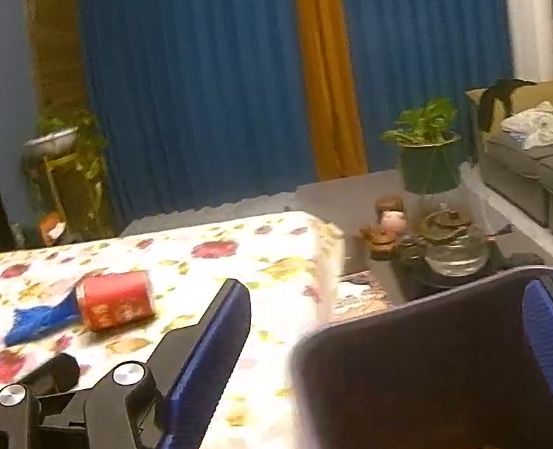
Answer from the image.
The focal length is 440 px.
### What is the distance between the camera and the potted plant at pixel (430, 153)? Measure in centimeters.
118.7

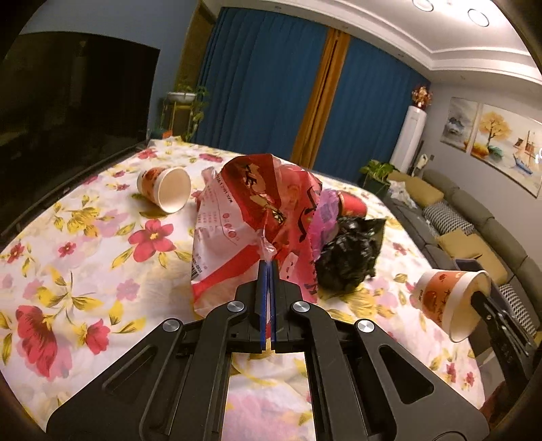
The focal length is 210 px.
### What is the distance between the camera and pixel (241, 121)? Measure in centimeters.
284.3

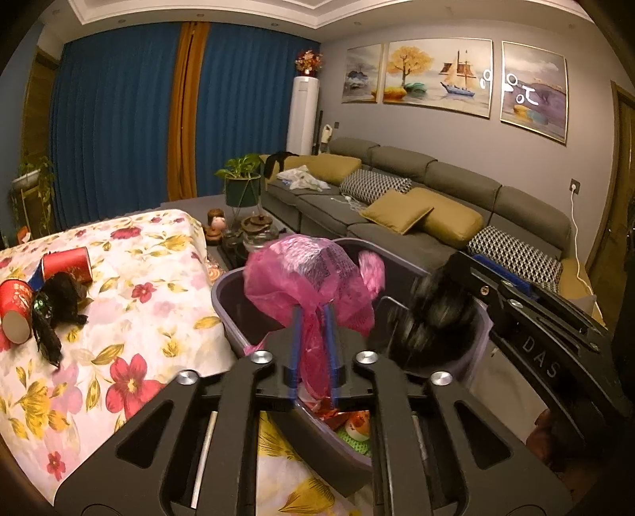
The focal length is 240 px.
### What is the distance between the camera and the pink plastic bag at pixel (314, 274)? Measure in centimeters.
12.3

